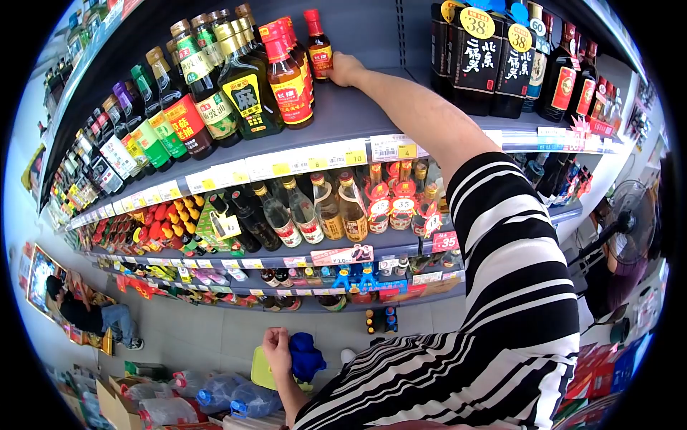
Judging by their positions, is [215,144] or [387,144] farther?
[215,144]

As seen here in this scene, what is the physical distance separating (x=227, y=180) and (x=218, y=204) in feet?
0.71

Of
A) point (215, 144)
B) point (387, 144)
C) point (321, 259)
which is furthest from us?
point (321, 259)

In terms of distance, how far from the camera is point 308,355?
39.4cm

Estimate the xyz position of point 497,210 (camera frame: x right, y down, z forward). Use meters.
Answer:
(0.128, 0.002, 0.145)

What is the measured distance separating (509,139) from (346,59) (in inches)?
13.05

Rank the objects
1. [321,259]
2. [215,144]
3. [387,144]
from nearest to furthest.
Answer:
1. [387,144]
2. [215,144]
3. [321,259]

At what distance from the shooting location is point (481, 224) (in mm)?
152

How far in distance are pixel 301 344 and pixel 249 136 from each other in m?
0.43

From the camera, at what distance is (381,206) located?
0.55 meters

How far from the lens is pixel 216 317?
139.0cm

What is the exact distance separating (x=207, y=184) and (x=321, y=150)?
223mm

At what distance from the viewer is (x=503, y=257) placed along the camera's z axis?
12.7 cm

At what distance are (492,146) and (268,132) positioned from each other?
0.34 metres

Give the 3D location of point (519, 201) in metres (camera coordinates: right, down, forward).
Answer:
(0.147, -0.005, 0.136)

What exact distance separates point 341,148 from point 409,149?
103 millimetres

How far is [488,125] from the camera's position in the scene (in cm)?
29.4

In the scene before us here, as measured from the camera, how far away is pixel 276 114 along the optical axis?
33.3 cm

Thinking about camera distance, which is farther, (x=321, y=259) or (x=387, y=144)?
(x=321, y=259)

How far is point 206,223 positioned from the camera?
0.61m

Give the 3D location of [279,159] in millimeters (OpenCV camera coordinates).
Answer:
(-96, -76, 333)

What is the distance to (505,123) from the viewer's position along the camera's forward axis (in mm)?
289
